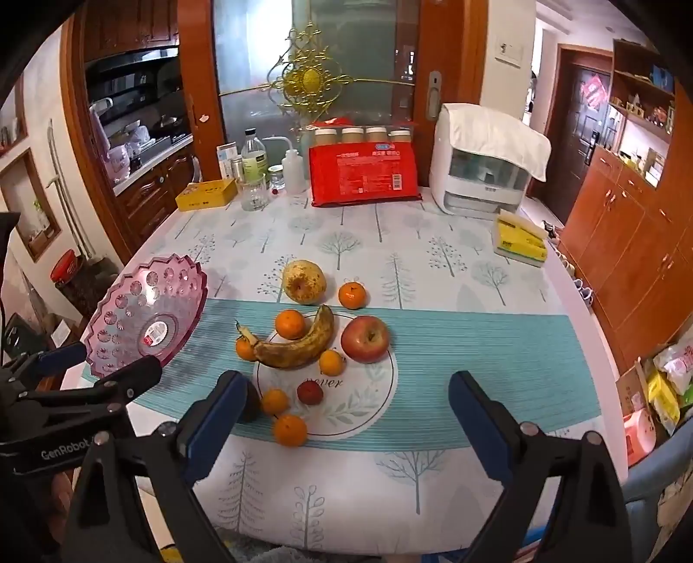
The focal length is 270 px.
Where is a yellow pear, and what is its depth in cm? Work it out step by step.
Position in the image: (304, 282)
Edges: (282, 282), (326, 282)
Apparent span = 326 - 282 = 44 px
Actual span ~ 6.8 cm
Depth = focal length * actual span / apparent span = 270 * 6.8 / 44 = 41.7 cm
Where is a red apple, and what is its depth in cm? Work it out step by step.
Position in the image: (367, 335)
Edges: (344, 328), (387, 349)
Apparent span = sqrt((387 - 344)**2 + (349 - 328)**2) = 48 px
Actual span ~ 6.3 cm
Depth = focal length * actual span / apparent span = 270 * 6.3 / 48 = 35.4 cm
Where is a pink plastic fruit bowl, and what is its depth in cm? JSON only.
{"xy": [150, 313], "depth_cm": 41.0}
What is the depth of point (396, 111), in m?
0.638
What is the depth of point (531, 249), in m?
0.492
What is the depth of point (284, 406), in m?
0.308
